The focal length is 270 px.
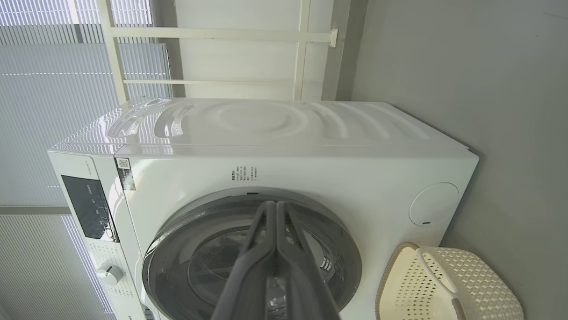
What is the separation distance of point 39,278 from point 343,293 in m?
2.17

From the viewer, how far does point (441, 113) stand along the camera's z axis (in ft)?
2.06

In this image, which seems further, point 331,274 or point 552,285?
point 331,274

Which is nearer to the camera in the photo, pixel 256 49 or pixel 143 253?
pixel 143 253

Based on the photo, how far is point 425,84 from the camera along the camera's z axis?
2.245 feet

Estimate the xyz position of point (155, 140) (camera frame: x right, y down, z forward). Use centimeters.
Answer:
(-23.7, -3.7, 47.3)

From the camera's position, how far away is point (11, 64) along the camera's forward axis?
1.09 m

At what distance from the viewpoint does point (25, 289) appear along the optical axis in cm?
167.6

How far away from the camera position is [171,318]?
0.57 meters

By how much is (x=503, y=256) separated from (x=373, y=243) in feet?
0.72

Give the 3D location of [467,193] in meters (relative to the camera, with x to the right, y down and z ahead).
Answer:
(0.373, 0.069, 0.552)

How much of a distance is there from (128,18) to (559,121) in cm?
129.4

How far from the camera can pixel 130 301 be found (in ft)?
1.92

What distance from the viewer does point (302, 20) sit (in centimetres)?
104.7

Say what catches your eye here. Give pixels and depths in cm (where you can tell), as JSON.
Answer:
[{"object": "machine", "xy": [301, 156], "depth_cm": 44.8}, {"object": "basket", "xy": [489, 306], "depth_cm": 39.7}, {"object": "blind-covered window", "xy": [5, 108]}]

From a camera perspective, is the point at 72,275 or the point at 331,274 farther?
the point at 72,275

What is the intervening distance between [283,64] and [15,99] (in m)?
1.29

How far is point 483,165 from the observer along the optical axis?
51.3 centimetres
